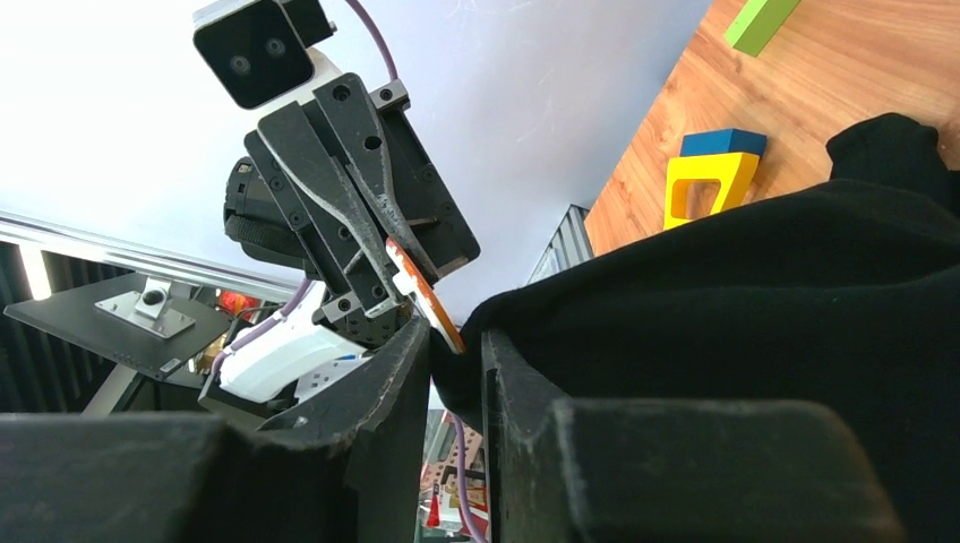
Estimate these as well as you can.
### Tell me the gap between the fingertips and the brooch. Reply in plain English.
1.9 cm.

